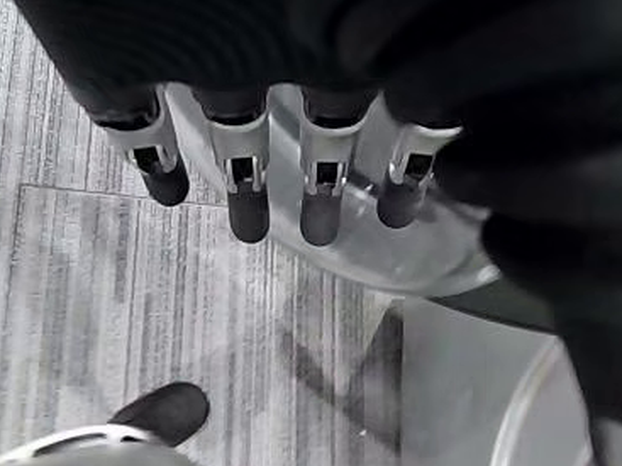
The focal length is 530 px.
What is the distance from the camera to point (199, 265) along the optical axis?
61.7 centimetres

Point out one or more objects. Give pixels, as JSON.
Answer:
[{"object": "open door", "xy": [487, 439]}]

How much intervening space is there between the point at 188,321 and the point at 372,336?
22.2 centimetres

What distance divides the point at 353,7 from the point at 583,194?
3.4 cm

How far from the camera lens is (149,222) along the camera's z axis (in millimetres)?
614

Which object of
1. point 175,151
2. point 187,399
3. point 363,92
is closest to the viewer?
point 363,92

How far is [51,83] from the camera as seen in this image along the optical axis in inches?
24.49

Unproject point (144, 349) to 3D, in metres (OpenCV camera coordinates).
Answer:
(-0.186, 0.132, 0.578)

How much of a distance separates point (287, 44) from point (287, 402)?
57.2 centimetres

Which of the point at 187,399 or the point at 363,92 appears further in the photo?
the point at 187,399

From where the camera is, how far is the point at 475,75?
62mm

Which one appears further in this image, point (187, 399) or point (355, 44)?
point (187, 399)

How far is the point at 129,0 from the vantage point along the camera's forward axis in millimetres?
72

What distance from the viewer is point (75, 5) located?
0.072 metres

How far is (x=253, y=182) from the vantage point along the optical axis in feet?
0.535

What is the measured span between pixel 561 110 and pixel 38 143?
64.4 cm

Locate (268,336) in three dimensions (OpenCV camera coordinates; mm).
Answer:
(-50, 123, 617)

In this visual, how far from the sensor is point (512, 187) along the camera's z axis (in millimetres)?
72
